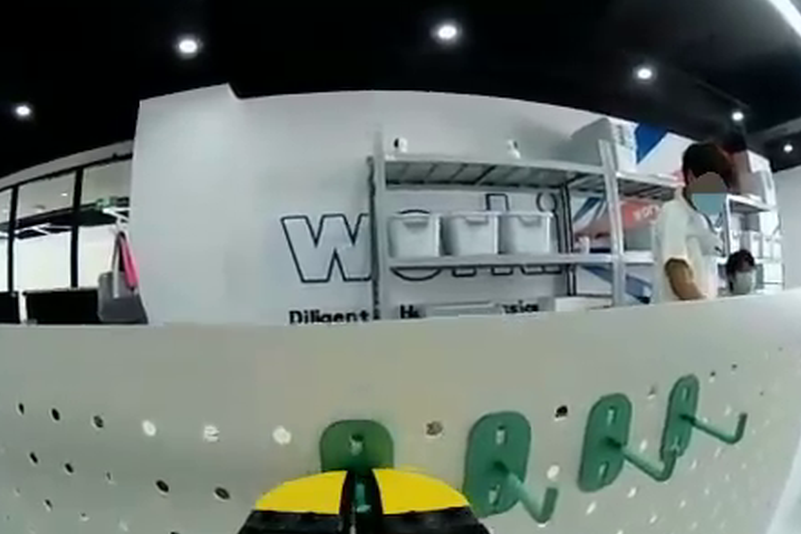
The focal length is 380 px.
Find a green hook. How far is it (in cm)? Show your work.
Location: (356, 448)
Edges: (319, 445), (394, 445)
Size in the image = 394 - 319 = 75 px
Actual size ≈ 2.5 cm
Depth = focal length · actual size / size in the image = 380 · 2.5 / 75 = 12.7 cm
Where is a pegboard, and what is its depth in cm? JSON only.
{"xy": [89, 482], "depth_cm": 12.2}
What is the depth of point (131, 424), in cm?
12.2
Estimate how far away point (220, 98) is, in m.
2.369
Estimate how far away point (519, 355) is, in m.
0.123
